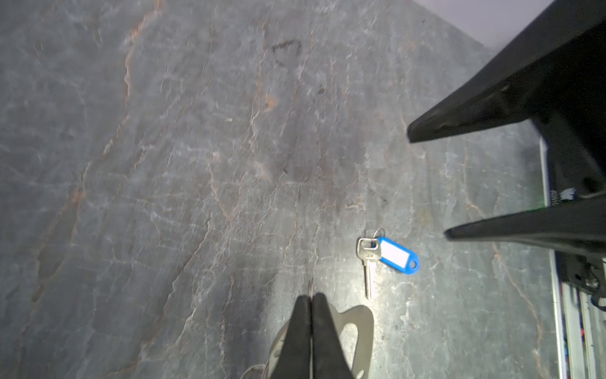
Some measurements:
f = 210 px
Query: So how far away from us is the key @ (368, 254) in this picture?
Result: I'd estimate 211 mm.
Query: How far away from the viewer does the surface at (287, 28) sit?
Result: Its depth is about 272 mm.
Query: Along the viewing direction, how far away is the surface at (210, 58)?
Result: Somewhere near 232 mm.
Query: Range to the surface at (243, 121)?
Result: It's about 220 mm away.
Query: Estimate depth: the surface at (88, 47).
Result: Its depth is about 202 mm.
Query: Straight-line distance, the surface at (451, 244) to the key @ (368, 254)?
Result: About 107 mm.
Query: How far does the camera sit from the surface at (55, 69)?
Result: 190 mm.
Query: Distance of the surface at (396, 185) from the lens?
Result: It's 246 mm away.
